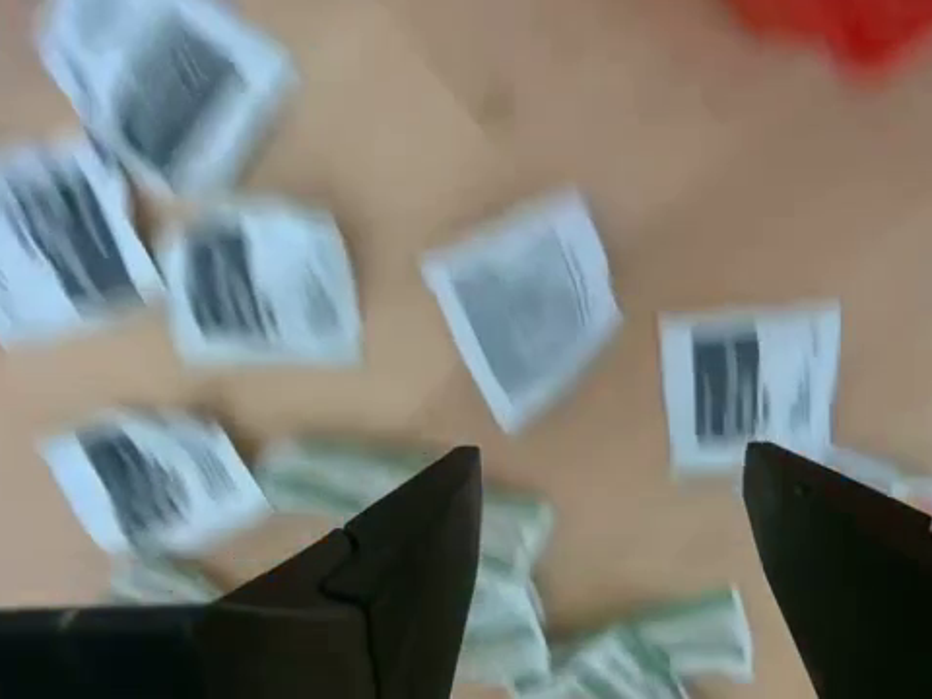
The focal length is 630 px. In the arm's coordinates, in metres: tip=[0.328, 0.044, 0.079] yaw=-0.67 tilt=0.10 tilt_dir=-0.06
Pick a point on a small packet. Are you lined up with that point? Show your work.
Small packet: pixel (150, 474)
Spot straight below the gripper: (563, 342)
Error right in the image ≈ -0.127 m
Error up in the image ≈ -0.039 m
Image right, in the arm's axes = (cos(yaw), sin(yaw)) = (cos(-0.67), sin(-0.67)) = (0.784, -0.621)
Image up, in the arm's axes = (-sin(yaw), cos(yaw)) = (0.621, 0.784)
Move = error right · image right + error up · image up = -0.127 · (0.784, -0.621) + (-0.039) · (0.621, 0.784) = (-0.124, 0.048) m
Target = tip + move = (0.328, 0.044) + (-0.124, 0.048) = (0.204, 0.092) m
Length of the move = √((-0.124)² + 0.048²) = 0.133 m
Lined up (within 0.02 m)? 0.133 ≥ 0.02, so no
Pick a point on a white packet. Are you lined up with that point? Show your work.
White packet: pixel (517, 282)
Spot straight below the gripper: (563, 342)
Error right in the image ≈ -0.013 m
Error up in the image ≈ 0.018 m
Image right, in the arm's axes = (cos(yaw), sin(yaw)) = (cos(-0.67), sin(-0.67)) = (0.784, -0.621)
Image up, in the arm's axes = (-sin(yaw), cos(yaw)) = (0.621, 0.784)
Move = error right · image right + error up · image up = -0.013 · (0.784, -0.621) + 0.018 · (0.621, 0.784) = (0.001, 0.022) m
Target = tip + move = (0.328, 0.044) + (0.001, 0.022) = (0.329, 0.066) m
Length of the move = √(0.001² + 0.022²) = 0.022 m
Lined up (within 0.02 m)? 0.022 ≥ 0.02, so no
